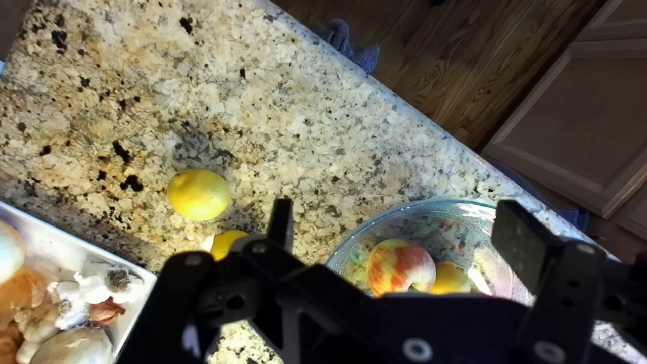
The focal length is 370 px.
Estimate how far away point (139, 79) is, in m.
0.427
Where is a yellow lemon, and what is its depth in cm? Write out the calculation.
Position in the image: (198, 193)
Endpoints: (167, 195), (230, 195)
Span in pixels = 230 − 167 = 63 px
Actual span ≈ 6.9 cm
Depth = focal length × actual span / span in pixels = 370 × 6.9 / 63 = 40.5 cm
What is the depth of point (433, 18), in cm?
144.6
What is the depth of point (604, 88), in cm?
118.3
